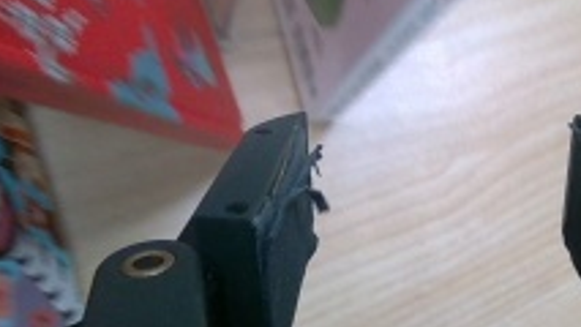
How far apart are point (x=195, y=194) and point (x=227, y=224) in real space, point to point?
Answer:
About 17.8 centimeters.
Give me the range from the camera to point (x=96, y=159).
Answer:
About 24.6 centimeters.
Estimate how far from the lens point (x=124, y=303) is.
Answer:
About 6.7 centimeters.
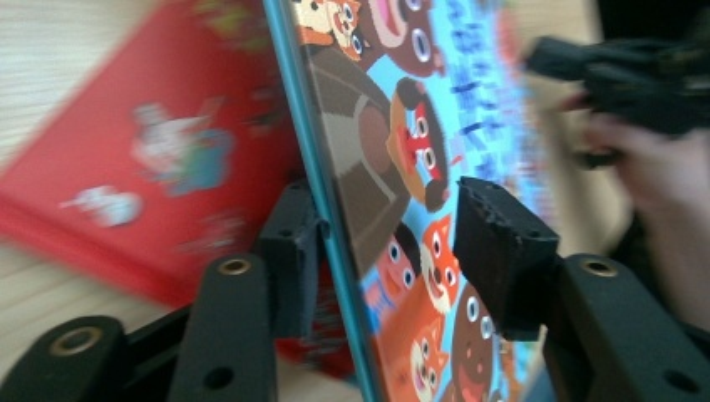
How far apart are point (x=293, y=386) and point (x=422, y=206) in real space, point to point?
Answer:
About 9.5 centimeters.
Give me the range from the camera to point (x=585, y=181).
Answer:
About 37.7 centimeters.
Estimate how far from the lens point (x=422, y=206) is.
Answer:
About 14.7 centimeters.
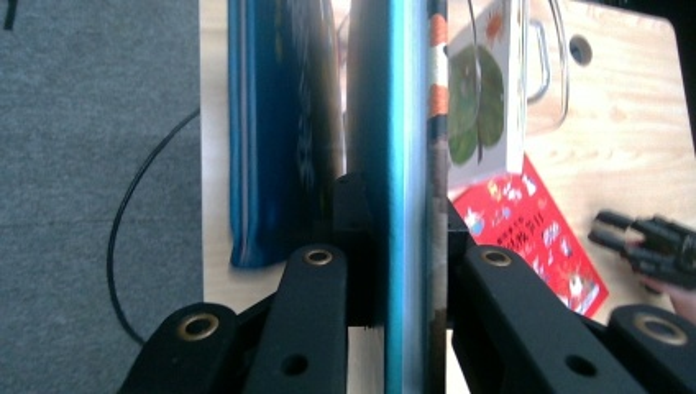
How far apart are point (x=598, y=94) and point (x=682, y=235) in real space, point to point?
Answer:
About 23.6 centimeters.
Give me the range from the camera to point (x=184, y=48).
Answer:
About 96.7 centimeters.
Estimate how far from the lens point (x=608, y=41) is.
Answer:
About 57.6 centimeters.
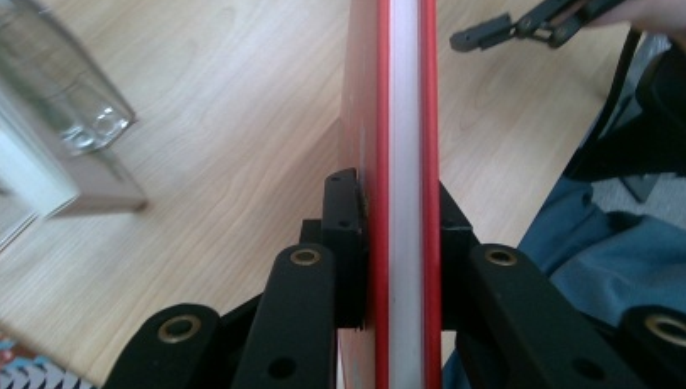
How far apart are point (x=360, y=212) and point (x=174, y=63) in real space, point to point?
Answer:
About 25.5 centimeters.
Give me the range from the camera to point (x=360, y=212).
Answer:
About 9.2 centimeters.
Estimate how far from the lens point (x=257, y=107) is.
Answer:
About 30.2 centimeters.
